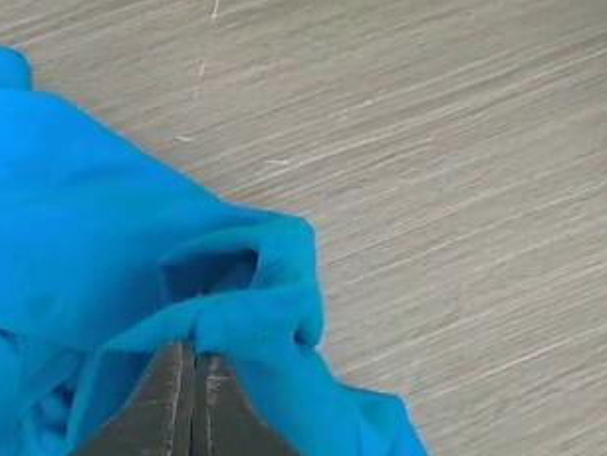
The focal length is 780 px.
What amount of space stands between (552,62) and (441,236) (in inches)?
4.68

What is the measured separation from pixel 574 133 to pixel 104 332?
0.889 feet

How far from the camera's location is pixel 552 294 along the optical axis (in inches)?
16.31

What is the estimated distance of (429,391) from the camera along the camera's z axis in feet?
1.277

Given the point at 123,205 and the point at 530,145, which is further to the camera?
the point at 530,145

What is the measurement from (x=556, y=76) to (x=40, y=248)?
0.946 feet

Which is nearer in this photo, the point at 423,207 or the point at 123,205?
the point at 123,205

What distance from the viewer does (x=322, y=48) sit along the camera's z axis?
0.417m

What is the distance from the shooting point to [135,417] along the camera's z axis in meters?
0.102

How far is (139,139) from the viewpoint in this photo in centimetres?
38.5

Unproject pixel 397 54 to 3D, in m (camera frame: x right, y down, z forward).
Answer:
(0.048, -0.091, 0.425)

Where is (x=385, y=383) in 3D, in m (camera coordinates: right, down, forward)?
(0.040, 0.077, 0.385)

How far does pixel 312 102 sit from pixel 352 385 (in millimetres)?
146

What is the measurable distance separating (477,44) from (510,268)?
0.401 feet

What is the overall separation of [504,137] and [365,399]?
0.164 m

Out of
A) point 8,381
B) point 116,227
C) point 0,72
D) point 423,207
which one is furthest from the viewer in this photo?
point 423,207

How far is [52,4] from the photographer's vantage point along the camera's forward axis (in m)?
0.391

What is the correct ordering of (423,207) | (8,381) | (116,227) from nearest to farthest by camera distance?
1. (8,381)
2. (116,227)
3. (423,207)

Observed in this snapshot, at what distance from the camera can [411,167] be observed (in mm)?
413

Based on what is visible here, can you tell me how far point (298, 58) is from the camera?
16.26 inches

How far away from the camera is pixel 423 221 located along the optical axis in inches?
16.07

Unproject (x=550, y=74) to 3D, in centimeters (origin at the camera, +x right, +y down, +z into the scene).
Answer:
(13.1, -8.2, 44.2)
